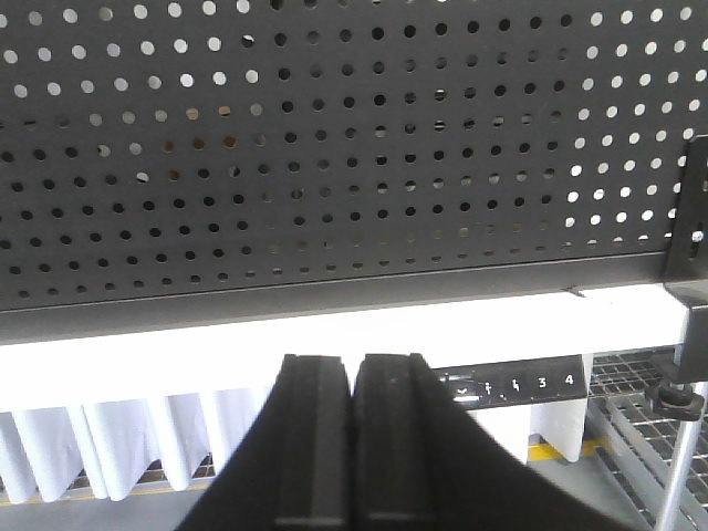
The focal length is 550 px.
<question>At what distance from the camera does the desk control panel at (520, 385) appear, in m? Tell me briefly.</question>
<answer>Around 0.335 m.</answer>
<question>At what distance from the camera does the surface at (165, 330) appear, in m? Tell me briefly.</question>
<answer>Around 0.340 m.</answer>
<question>At what distance from the camera does the surface at (446, 120) appear, in m? Tell me briefly.</question>
<answer>Around 0.297 m.</answer>
<question>At what distance from the camera does the surface at (603, 113) appear, in m? Tell me briefly.</question>
<answer>Around 0.302 m.</answer>
<question>At what distance from the camera does the surface at (228, 353) appear, in m? Tell me briefly.</question>
<answer>Around 0.328 m.</answer>
